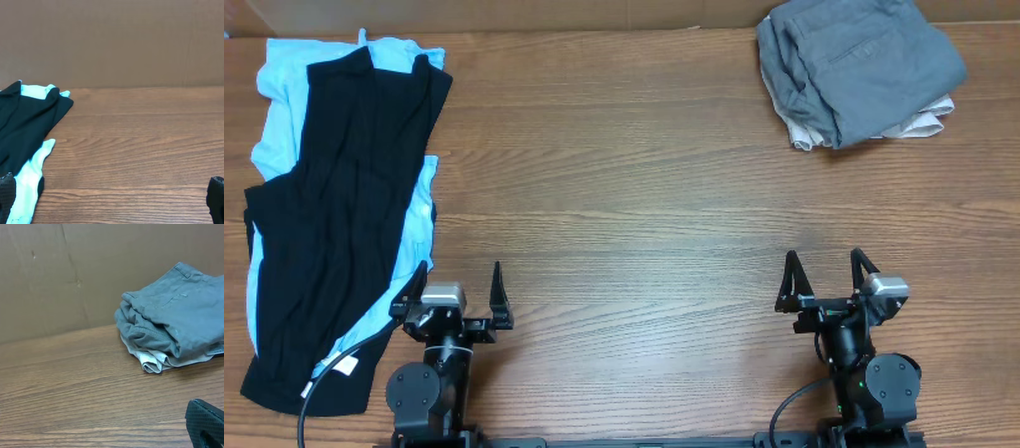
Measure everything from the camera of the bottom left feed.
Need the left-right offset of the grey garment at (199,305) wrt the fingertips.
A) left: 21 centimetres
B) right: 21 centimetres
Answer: B
